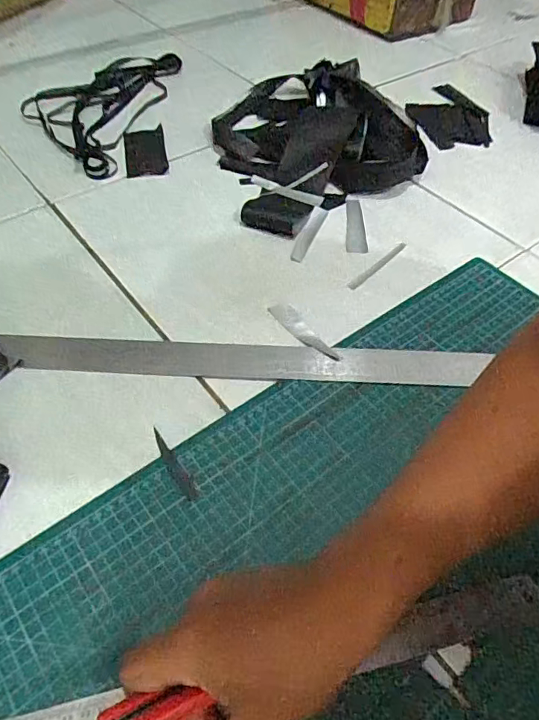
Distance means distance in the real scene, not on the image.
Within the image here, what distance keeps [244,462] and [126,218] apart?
1.078 ft

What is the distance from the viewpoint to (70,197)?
58.2cm

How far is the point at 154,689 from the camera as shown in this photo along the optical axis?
0.245 m

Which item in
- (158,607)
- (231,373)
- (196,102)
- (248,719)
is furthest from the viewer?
(196,102)

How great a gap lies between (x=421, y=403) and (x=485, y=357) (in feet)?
0.276

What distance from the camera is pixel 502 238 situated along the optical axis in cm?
58.1

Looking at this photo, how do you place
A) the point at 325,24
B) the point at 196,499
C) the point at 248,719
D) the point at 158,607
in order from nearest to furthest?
1. the point at 248,719
2. the point at 158,607
3. the point at 196,499
4. the point at 325,24

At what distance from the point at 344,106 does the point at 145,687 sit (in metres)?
0.677

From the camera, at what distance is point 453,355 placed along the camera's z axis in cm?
45.7

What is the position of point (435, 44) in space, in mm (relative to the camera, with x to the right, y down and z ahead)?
(345, -657, 1020)

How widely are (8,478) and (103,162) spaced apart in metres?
0.419

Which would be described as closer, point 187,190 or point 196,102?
point 187,190

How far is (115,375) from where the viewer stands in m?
0.438

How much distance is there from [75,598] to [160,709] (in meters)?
0.112

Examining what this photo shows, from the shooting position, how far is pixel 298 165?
64.9cm

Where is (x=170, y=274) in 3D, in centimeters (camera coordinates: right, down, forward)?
(-10.4, -9.0, 51.6)

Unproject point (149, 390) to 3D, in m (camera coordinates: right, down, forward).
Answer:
(-0.105, 0.027, 0.428)

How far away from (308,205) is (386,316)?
0.190 meters

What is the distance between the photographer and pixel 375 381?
0.440 metres

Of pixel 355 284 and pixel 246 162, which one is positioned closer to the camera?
pixel 355 284

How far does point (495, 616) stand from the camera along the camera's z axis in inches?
12.66

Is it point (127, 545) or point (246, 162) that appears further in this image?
point (246, 162)

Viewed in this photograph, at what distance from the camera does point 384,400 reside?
1.408ft
